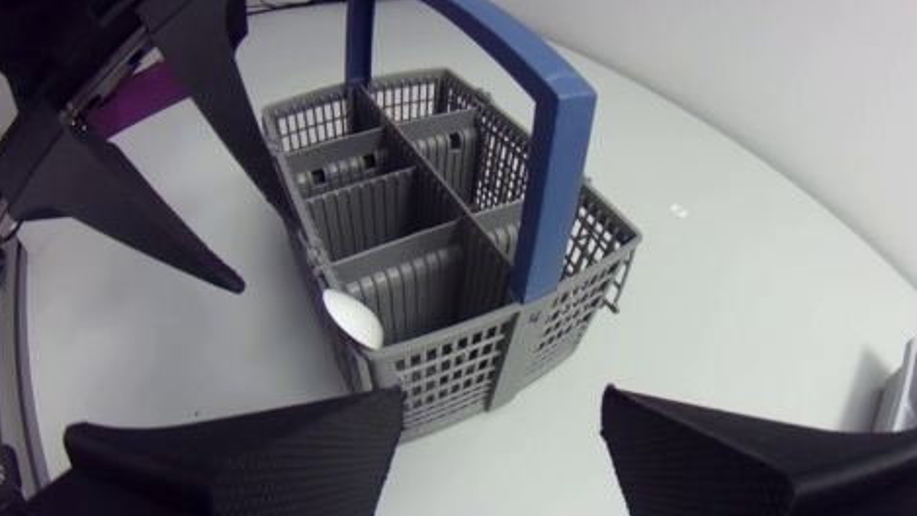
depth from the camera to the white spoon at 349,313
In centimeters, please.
About 15.1 centimetres.
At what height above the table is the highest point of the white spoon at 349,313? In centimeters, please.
About 13.5 centimetres.
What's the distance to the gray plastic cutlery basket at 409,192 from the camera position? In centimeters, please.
About 25.1 centimetres.
